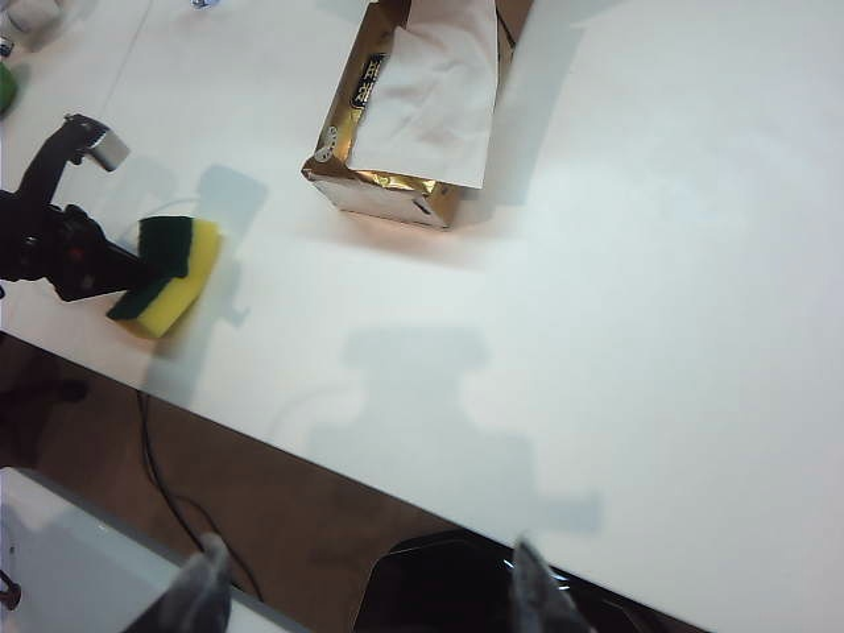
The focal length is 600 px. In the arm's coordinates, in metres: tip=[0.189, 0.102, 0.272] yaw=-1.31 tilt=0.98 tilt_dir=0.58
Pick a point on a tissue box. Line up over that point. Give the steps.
Tissue box: pixel (393, 197)
Going straight down, the gripper lands at: (623, 549)
Error right in the picture ≈ -0.115 m
Error up in the picture ≈ 0.205 m
Picture right, in the arm's axes = (cos(yaw), sin(yaw)) = (cos(-1.31), sin(-1.31)) = (0.258, -0.966)
Picture up, in the arm's axes = (-sin(yaw), cos(yaw)) = (0.966, 0.258)
Move = error right × picture right + error up × picture up = -0.115 × (0.258, -0.966) + 0.205 × (0.966, 0.258) = (0.168, 0.164) m
Goal = tip + move = (0.189, 0.102) + (0.168, 0.164) = (0.357, 0.266) m
Distance to move = √(0.168² + 0.164²) = 0.235 m
Lined up to begin with (within 0.02 m)? 0.235 ≥ 0.02, so no
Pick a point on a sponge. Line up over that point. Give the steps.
Sponge: pixel (180, 247)
Going straight down, the gripper lands at: (623, 549)
Error right in the picture ≈ -0.323 m
Error up in the picture ≈ 0.220 m
Picture right, in the arm's axes = (cos(yaw), sin(yaw)) = (cos(-1.31), sin(-1.31)) = (0.258, -0.966)
Picture up, in the arm's axes = (-sin(yaw), cos(yaw)) = (0.966, 0.258)
Move = error right × picture right + error up × picture up = -0.323 × (0.258, -0.966) + 0.220 × (0.966, 0.258) = (0.129, 0.369) m
Goal = tip + move = (0.189, 0.102) + (0.129, 0.369) = (0.318, 0.471) m
Distance to move = √(0.129² + 0.369²) = 0.391 m
Lined up to begin with (within 0.02 m)? 0.391 ≥ 0.02, so no
